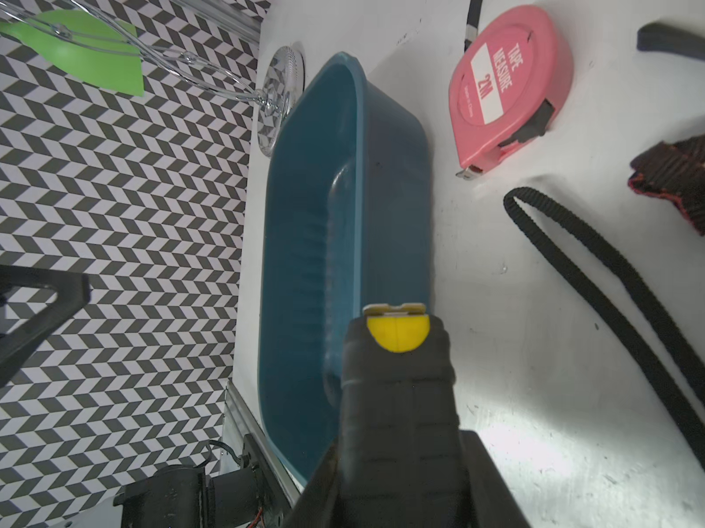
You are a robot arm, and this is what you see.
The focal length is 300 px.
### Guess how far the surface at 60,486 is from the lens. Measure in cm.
Roughly 53.2 cm.

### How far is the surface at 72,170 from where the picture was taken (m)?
About 0.527 m from the camera.

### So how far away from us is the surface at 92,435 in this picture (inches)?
Estimated at 21.8 in.

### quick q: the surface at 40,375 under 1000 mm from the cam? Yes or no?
yes

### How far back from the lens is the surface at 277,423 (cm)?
Looks like 23.1 cm.

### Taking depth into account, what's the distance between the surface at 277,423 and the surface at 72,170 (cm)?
About 54.9 cm apart.

